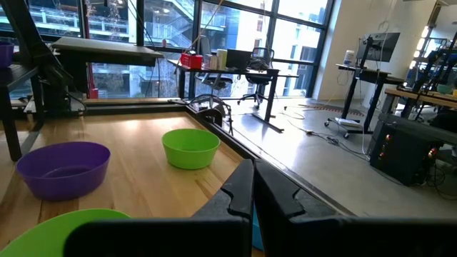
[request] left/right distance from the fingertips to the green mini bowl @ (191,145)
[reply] left 0.106 meters
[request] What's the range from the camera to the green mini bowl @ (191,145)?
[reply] 0.527 meters
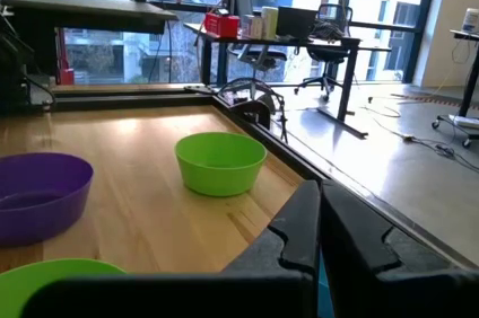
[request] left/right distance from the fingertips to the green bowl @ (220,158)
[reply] left 0.105 meters
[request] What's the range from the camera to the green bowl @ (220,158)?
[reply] 0.526 meters
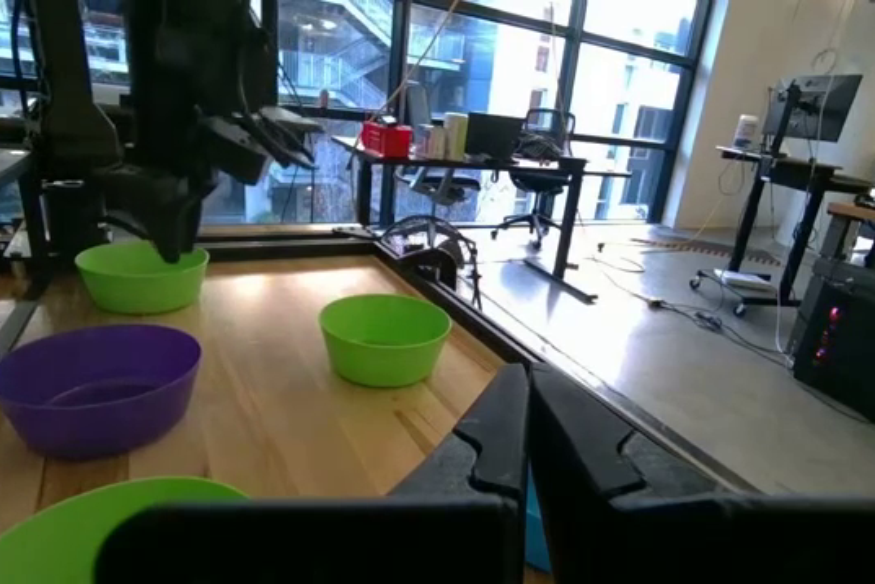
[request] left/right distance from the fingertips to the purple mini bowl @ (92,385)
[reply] left 0.301 meters
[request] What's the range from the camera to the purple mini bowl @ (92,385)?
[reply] 0.389 meters
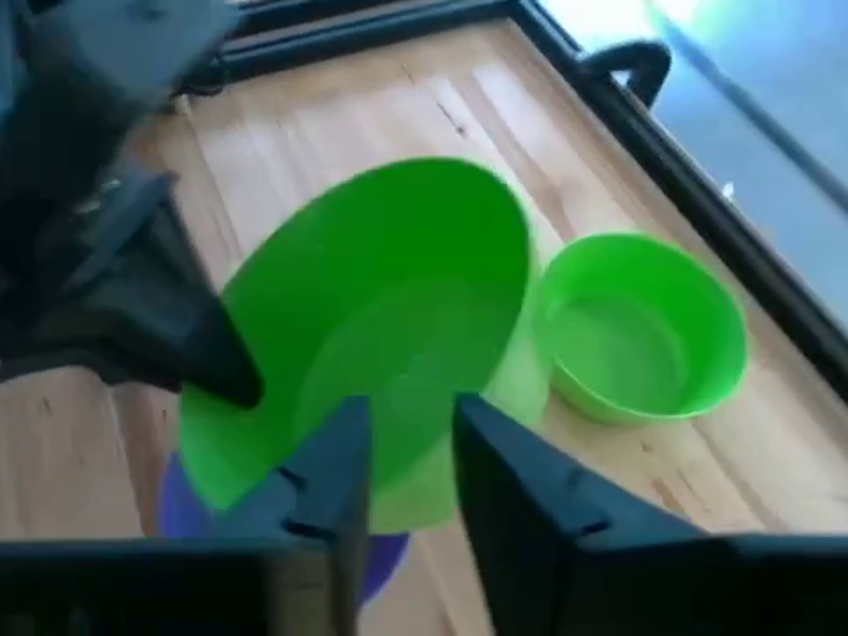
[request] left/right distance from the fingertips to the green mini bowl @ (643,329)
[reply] right 0.169 meters
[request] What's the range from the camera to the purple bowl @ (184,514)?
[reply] 0.263 meters
